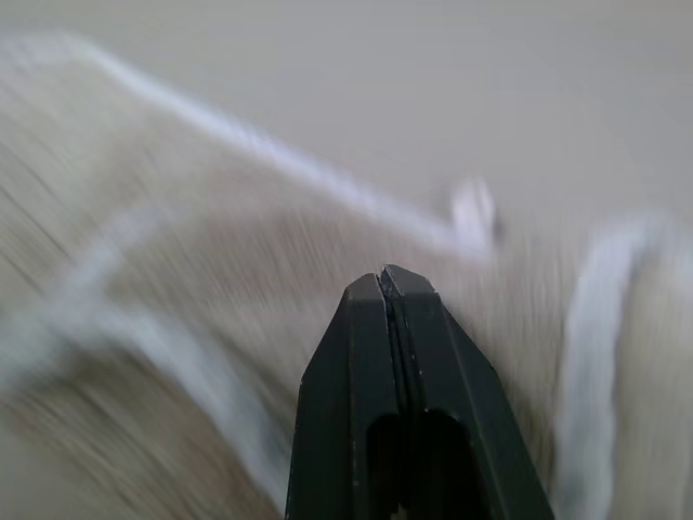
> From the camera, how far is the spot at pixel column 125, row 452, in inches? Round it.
3
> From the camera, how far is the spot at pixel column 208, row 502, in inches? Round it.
3
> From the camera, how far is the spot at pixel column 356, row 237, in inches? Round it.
4
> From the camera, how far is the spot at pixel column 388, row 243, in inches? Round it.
4
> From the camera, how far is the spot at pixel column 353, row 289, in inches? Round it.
3
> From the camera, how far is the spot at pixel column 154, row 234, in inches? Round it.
4
